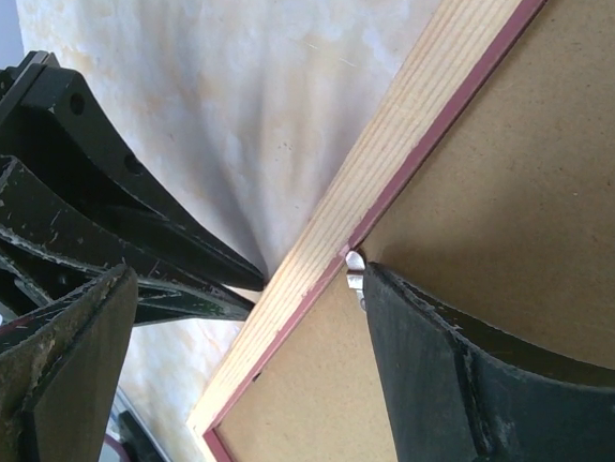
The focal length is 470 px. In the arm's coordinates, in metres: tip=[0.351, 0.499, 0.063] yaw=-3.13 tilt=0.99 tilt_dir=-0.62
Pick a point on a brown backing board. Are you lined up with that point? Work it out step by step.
Brown backing board: pixel (548, 223)
Going straight down, the gripper lands at: (298, 253)
Gap right in the picture ≈ 0.068 m
Gap up in the picture ≈ 0.028 m
Picture right, in the arm's axes = (cos(yaw), sin(yaw)) = (cos(-3.13), sin(-3.13)) = (-1.000, -0.012)
Picture up, in the arm's axes = (-sin(yaw), cos(yaw)) = (0.012, -1.000)
Move = gap right × picture right + gap up × picture up = 0.068 × (-1.000, -0.012) + 0.028 × (0.012, -1.000) = (-0.068, -0.029) m
New position = tip + move = (0.351, 0.499) + (-0.068, -0.029) = (0.283, 0.470) m
Length of the move = √((-0.068)² + (-0.029)²) = 0.074 m
Lined up (within 0.02 m)? 0.074 ≥ 0.02, so no
